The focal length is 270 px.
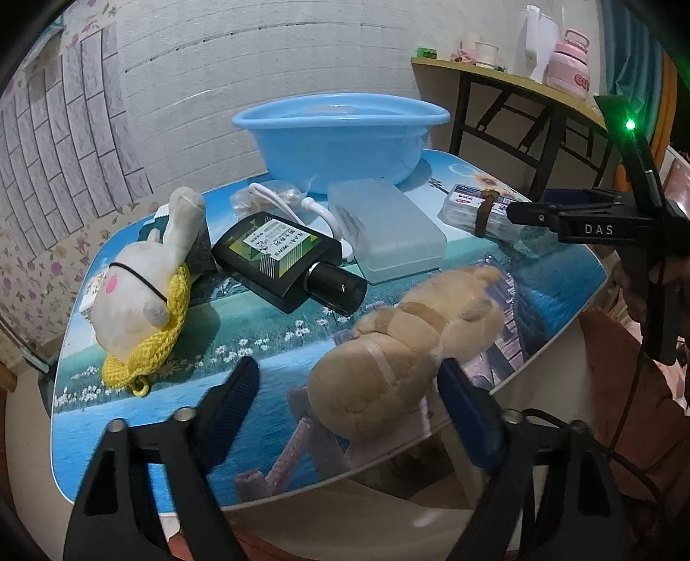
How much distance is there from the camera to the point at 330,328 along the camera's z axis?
0.16 m

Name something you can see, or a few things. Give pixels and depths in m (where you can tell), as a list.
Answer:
- side table (518, 91)
- white cable (280, 194)
- tan plush toy (401, 345): 0.101 m
- frosted plastic case (388, 229): 0.180 m
- black bottle (280, 255): 0.172 m
- blue basin (341, 138): 0.198 m

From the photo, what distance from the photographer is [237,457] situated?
0.343 ft

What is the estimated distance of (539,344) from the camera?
142 millimetres

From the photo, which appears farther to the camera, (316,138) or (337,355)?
(316,138)

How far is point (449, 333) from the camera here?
10.5 centimetres

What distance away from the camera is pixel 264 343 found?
0.15m

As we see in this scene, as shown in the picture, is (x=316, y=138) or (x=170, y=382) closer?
(x=170, y=382)

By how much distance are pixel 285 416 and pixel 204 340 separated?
0.08m

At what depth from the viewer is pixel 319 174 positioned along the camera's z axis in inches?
9.27

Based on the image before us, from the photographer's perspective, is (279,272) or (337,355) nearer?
(337,355)

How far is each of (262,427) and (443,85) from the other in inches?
43.36

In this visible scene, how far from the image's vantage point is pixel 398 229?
0.590 feet

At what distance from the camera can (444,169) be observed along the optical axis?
33.8cm

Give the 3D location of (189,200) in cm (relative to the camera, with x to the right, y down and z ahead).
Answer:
(-8.6, -4.9, 12.1)

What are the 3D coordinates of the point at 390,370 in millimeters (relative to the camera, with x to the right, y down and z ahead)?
(16, 30, 95)

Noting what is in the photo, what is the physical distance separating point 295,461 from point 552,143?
83.5cm

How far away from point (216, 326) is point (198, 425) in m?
0.10
